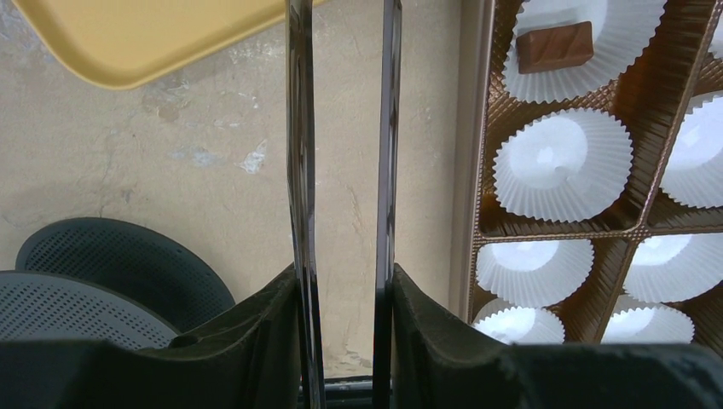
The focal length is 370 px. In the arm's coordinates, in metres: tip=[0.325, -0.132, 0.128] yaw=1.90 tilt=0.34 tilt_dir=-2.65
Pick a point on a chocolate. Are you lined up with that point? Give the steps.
Chocolate: at (553, 48)
Spot straight below the gripper: (365, 158)
Error right in the image ≈ 0.100 m
Error up in the image ≈ 0.075 m
Image right, in the arm's axes = (cos(yaw), sin(yaw)) = (cos(1.90), sin(1.90)) = (-0.323, 0.946)
Image up, in the arm's axes = (-sin(yaw), cos(yaw)) = (-0.946, -0.323)
Move = error right * image right + error up * image up = 0.100 * (-0.323, 0.946) + 0.075 * (-0.946, -0.323) = (-0.103, 0.070) m
Target = tip + move = (0.325, -0.132) + (-0.103, 0.070) = (0.222, -0.062) m
Distance to move = sqrt((-0.103)^2 + 0.070^2) = 0.125 m
Lined up (within 0.02 m)? 0.125 >= 0.02, so no
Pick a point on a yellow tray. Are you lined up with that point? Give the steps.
Yellow tray: at (121, 42)
Spot straight below the gripper: (365, 158)
Error right in the image ≈ -0.138 m
Error up in the image ≈ 0.075 m
Image right, in the arm's axes = (cos(yaw), sin(yaw)) = (cos(1.90), sin(1.90)) = (-0.323, 0.946)
Image up, in the arm's axes = (-sin(yaw), cos(yaw)) = (-0.946, -0.323)
Move = error right * image right + error up * image up = -0.138 * (-0.323, 0.946) + 0.075 * (-0.946, -0.323) = (-0.026, -0.155) m
Target = tip + move = (0.325, -0.132) + (-0.026, -0.155) = (0.299, -0.287) m
Distance to move = sqrt((-0.026)^2 + (-0.155)^2) = 0.157 m
Lined up (within 0.02 m)? 0.157 >= 0.02, so no
